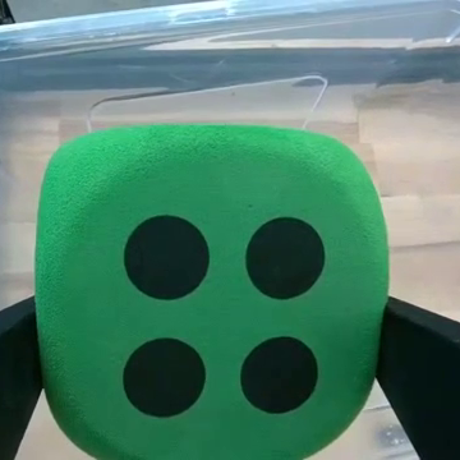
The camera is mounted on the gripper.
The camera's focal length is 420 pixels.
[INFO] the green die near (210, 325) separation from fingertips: 2.3 centimeters
